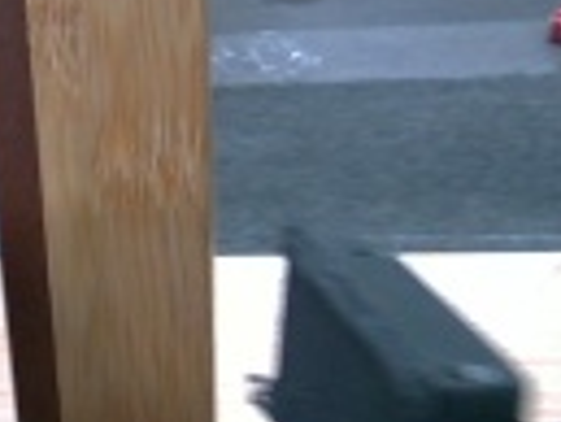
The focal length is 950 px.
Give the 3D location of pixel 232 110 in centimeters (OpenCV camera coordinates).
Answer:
(-8.5, -16.8, 163.3)

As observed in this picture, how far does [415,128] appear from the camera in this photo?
5.191 feet

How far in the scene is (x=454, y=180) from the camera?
1481mm

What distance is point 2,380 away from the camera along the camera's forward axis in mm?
327

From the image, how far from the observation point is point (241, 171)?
151.1 cm

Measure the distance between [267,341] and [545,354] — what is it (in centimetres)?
9.0

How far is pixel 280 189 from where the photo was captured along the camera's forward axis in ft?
4.851

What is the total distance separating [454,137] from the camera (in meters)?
1.566

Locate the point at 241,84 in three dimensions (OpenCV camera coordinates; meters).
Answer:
(-0.073, -0.219, 1.691)

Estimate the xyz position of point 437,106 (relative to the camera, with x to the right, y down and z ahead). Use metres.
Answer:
(0.237, -0.165, 1.627)

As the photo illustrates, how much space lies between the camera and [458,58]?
1.726 meters

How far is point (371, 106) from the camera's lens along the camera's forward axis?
1.633m

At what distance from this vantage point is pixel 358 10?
1865mm
